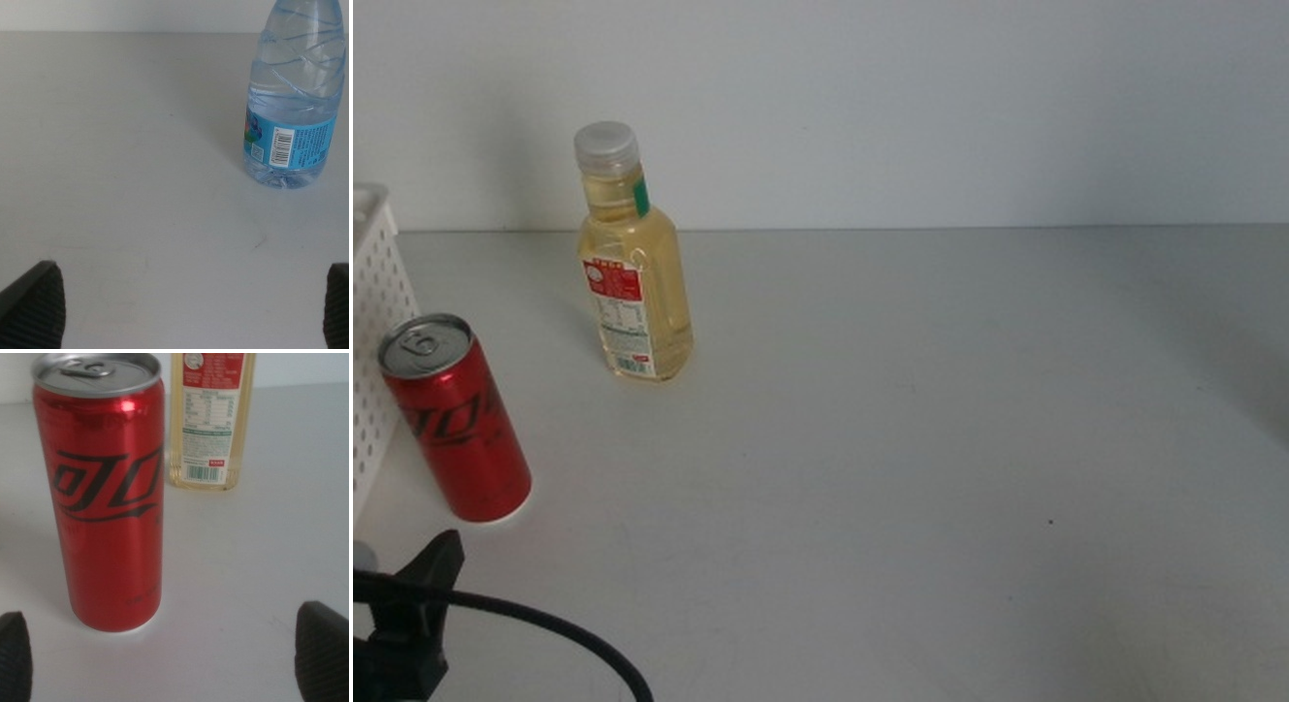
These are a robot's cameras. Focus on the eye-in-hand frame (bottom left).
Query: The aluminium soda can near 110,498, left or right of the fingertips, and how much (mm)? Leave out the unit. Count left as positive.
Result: 21
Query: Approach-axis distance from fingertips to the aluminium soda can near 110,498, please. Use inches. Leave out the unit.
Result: 3.2
